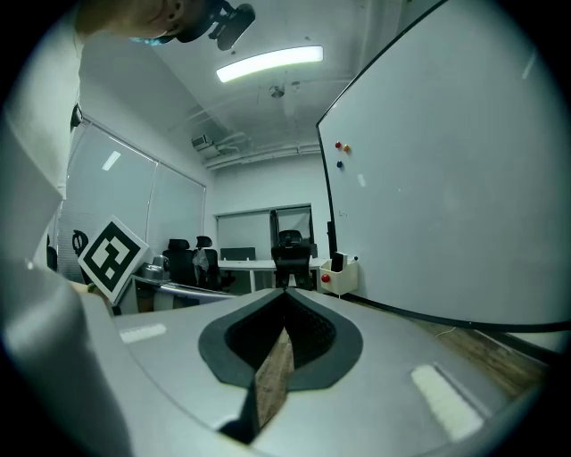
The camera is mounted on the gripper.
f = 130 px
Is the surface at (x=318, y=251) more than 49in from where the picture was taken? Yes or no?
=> yes
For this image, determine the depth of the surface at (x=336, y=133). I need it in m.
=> 0.527m
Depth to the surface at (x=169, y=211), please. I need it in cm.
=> 181.0cm
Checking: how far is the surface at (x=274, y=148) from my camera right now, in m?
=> 2.317m
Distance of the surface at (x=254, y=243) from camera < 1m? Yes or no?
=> no
